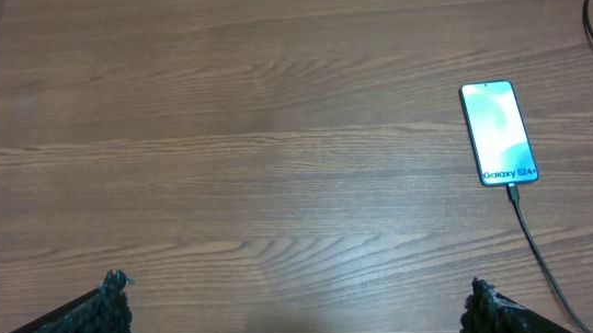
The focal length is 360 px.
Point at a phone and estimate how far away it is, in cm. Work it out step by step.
Position in the image: (503, 151)
Edge pixels: (471, 139), (524, 126)
Span in pixels = √((524 − 471)² + (139 − 126)²) = 55 px
True span ≈ 7.7 cm
Depth = focal length × true span ÷ span in pixels = 360 × 7.7 ÷ 55 = 50.4 cm
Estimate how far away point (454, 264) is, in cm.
45.9
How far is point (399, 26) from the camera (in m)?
0.580
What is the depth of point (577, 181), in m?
0.481
